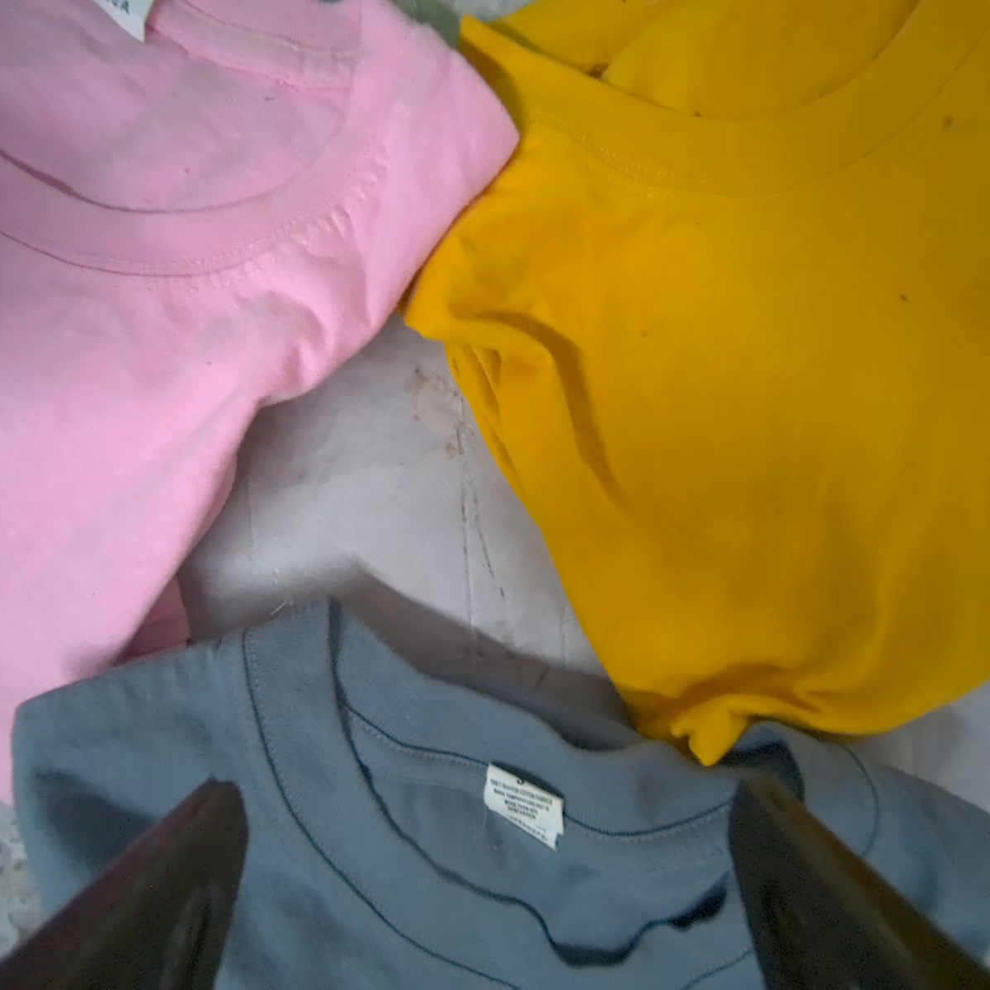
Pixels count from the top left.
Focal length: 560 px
How far is it, along the gripper's heading, from the fingertips to the pink t-shirt at 59,238?
=> 0.110 m
How far to the side of the end effector does the grey t-shirt at 395,888 lie?
=> Left 0.032 m
To center the gripper on the pink t-shirt at 59,238, go left or right?
=> Left
To have my jaws aim straight at the pink t-shirt at 59,238, which way in my camera view: up or down?
=> Up
Forward distance along the gripper's axis, fingertips to the grey t-shirt at 395,888?
=> 0.045 m
